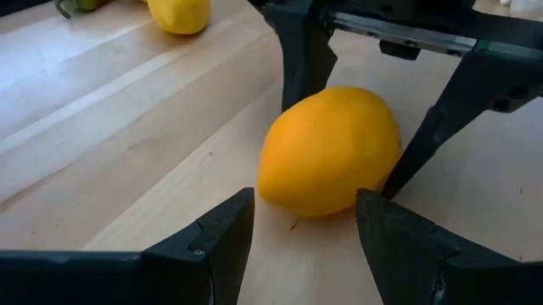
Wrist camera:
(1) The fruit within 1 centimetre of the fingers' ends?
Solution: no
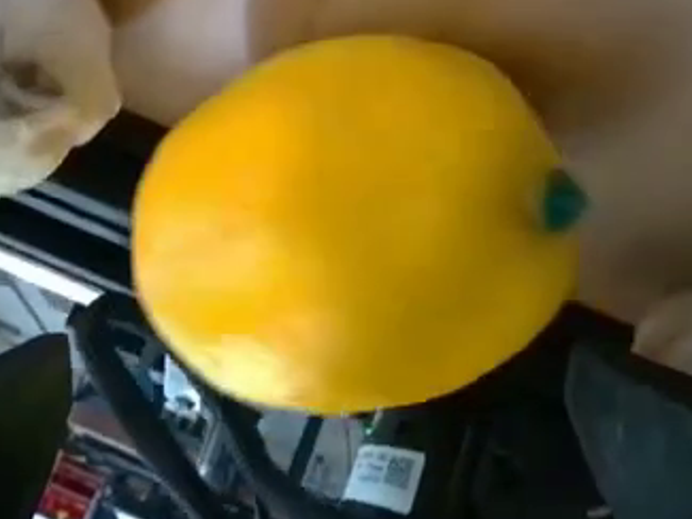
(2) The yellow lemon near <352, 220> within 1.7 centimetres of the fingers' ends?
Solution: no
